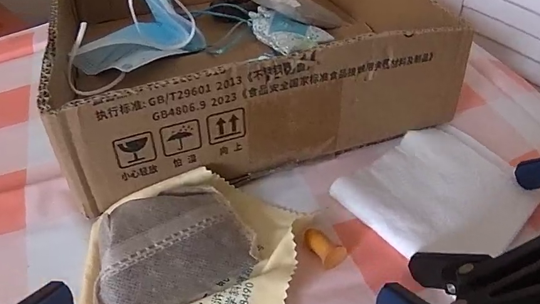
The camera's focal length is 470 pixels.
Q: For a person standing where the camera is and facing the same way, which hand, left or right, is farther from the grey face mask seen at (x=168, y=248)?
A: right
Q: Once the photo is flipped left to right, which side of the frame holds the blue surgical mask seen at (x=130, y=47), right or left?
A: right
